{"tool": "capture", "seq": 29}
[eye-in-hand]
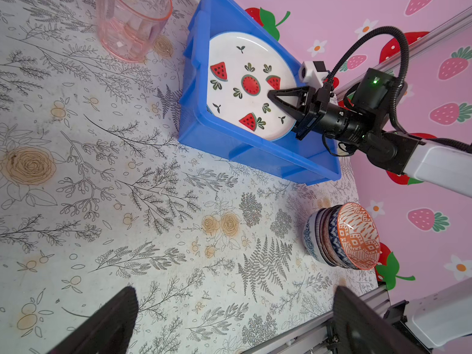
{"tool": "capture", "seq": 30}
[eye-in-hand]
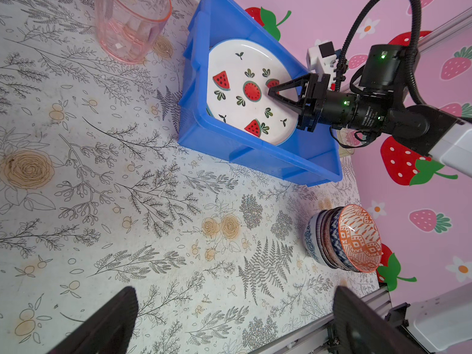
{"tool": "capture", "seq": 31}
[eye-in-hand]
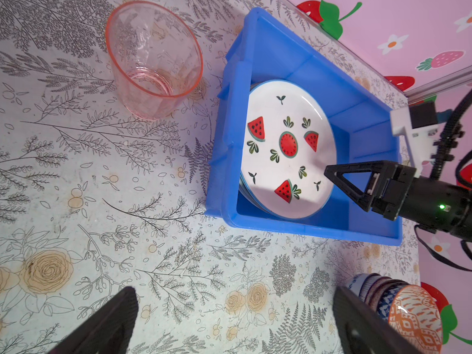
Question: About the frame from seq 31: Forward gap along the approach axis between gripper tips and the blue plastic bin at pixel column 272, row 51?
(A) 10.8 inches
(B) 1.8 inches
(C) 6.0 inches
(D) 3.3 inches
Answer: A

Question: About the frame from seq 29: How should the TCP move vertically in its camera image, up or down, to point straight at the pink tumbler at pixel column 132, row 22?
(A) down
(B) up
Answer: B

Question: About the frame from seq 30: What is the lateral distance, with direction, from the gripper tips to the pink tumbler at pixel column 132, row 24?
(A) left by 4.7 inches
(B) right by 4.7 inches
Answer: A

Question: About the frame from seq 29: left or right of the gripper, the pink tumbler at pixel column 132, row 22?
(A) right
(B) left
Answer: B

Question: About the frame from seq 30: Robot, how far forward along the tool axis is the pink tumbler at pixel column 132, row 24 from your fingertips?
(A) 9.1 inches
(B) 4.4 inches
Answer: A

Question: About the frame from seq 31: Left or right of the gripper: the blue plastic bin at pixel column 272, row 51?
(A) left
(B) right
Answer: B

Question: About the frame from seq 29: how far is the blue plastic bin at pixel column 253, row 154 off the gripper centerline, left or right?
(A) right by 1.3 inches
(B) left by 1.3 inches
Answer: A

